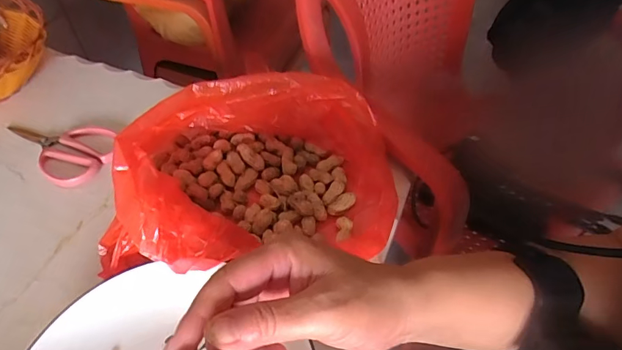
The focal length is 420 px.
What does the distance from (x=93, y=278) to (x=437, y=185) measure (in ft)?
1.052

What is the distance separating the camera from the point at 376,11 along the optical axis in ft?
2.008

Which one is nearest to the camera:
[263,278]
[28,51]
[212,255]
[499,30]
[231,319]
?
[231,319]

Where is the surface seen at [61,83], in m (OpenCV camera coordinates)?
(-0.329, -0.120, 0.552)

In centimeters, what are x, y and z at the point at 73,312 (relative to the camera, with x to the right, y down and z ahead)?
(-17.6, 10.2, 31.0)

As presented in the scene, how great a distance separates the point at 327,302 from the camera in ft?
0.653

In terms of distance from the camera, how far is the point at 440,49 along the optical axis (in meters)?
0.723

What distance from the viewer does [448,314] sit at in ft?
0.796

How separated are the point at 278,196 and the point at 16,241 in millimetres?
242

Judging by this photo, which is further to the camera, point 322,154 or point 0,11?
point 0,11

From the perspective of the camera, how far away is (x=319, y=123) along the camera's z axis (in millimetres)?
422

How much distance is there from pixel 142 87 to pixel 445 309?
0.459m

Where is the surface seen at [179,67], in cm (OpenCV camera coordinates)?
(-25.6, -21.1, 81.8)

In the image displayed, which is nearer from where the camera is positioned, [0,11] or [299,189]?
[299,189]

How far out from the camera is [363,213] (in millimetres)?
393

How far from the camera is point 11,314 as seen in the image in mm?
342

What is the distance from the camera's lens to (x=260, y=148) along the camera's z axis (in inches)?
17.00

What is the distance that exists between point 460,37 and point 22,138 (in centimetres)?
66.6

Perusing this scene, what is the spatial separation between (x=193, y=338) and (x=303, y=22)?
15.25 inches

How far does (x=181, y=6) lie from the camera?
0.635 metres

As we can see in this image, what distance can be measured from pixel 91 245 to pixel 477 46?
2.150 feet

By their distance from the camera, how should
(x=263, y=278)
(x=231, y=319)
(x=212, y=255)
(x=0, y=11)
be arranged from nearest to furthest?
(x=231, y=319) < (x=263, y=278) < (x=212, y=255) < (x=0, y=11)

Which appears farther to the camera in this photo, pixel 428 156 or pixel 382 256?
pixel 428 156
